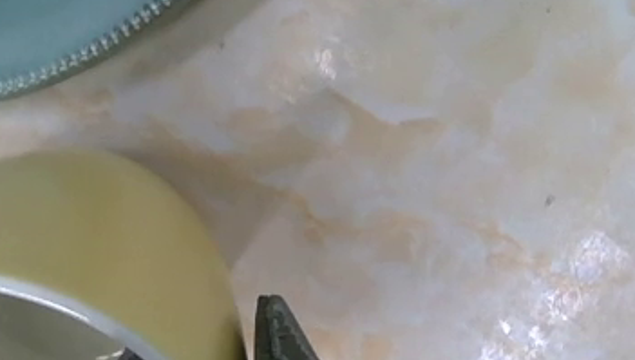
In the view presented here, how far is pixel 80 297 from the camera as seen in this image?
91 millimetres

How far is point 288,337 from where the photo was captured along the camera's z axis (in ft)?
0.389

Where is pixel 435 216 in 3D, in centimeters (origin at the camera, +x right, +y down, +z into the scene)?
(2.8, 0.9, 19.1)

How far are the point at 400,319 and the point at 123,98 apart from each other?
88mm

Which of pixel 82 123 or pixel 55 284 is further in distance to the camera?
pixel 82 123

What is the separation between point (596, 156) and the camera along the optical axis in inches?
7.31

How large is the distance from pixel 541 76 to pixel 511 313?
0.057 meters

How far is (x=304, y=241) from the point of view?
0.641 feet

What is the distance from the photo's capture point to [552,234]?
0.622 feet

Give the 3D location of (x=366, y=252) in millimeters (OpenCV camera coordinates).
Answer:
(12, 18, 194)

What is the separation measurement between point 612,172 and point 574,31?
0.034 metres

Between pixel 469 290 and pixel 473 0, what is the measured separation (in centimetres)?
6.8

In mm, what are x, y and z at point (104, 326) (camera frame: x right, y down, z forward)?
(-25, 17, 90)

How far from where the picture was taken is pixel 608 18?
0.180 meters

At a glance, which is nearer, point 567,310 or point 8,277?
point 8,277

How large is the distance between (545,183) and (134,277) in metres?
0.114

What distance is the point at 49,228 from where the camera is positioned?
4.21 inches

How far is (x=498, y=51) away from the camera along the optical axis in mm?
183

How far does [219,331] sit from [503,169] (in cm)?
9.4

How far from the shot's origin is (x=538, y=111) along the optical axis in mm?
185
